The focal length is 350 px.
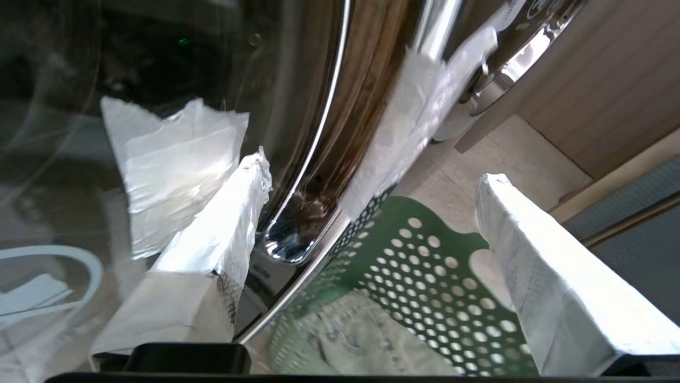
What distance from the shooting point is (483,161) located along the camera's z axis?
116.4 centimetres

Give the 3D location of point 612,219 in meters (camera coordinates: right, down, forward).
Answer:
(0.636, 0.063, 0.789)

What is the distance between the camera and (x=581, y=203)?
809 mm

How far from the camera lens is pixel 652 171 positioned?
69.6 centimetres

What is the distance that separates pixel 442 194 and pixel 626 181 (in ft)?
1.362

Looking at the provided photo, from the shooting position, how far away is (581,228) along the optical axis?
83.9 centimetres

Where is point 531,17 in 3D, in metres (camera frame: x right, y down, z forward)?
(0.285, -0.260, 0.504)

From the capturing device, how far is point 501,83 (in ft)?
1.812

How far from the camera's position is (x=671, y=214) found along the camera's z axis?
0.710 metres

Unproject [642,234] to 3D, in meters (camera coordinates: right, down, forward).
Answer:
(0.685, 0.094, 0.763)

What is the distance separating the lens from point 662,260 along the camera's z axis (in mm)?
763

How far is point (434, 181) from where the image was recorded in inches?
39.87

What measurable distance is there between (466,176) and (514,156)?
0.276 meters

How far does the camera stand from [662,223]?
729mm
